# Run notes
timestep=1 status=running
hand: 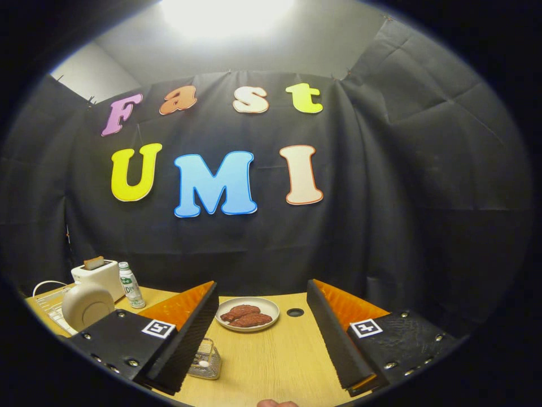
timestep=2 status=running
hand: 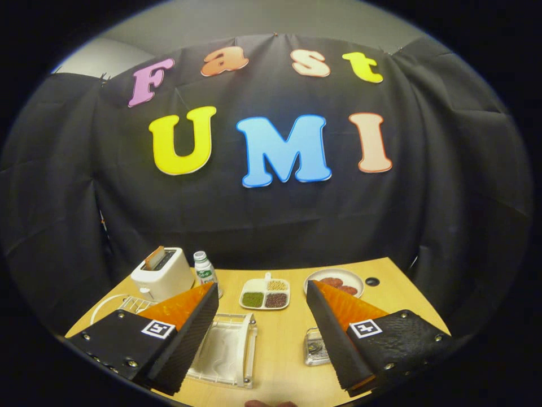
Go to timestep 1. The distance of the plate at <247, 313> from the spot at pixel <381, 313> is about 502 mm.
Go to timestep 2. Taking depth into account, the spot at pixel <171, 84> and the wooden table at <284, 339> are 1148 mm apart.
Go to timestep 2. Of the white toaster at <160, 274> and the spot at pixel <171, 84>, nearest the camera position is the white toaster at <160, 274>.
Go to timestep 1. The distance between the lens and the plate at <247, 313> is 455 mm.
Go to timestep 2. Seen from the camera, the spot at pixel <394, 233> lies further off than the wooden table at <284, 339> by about 405 mm.
